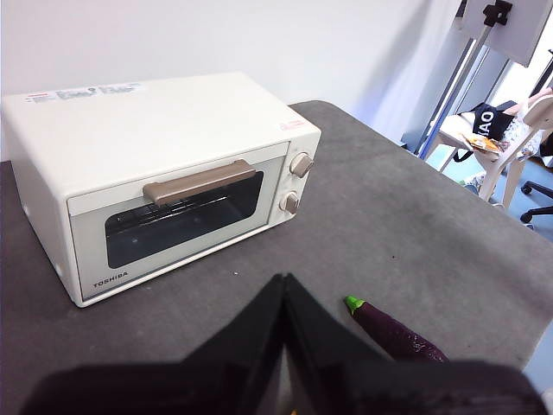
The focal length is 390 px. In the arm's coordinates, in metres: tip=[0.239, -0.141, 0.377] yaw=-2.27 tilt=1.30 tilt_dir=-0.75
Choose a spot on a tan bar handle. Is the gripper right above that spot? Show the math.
Tan bar handle: at (166, 192)
Where the gripper would land: below the picture
Error right in the picture ≈ -0.097 m
Error up in the picture ≈ 0.262 m
Picture right, in the arm's axes = (cos(yaw), sin(yaw)) = (cos(-2.27), sin(-2.27)) = (-0.644, -0.765)
Picture up, in the arm's axes = (-sin(yaw), cos(yaw)) = (0.765, -0.644)
Move = error right × picture right + error up × picture up = -0.097 × (-0.644, -0.765) + 0.262 × (0.765, -0.644) = (0.263, -0.095) m
Goal = tip + move = (0.239, -0.141) + (0.263, -0.095) = (0.502, -0.236) m
Distance to move = √(0.263² + (-0.095)²) = 0.280 m
Lined up (within 0.02 m)? 0.280 ≥ 0.02, so no
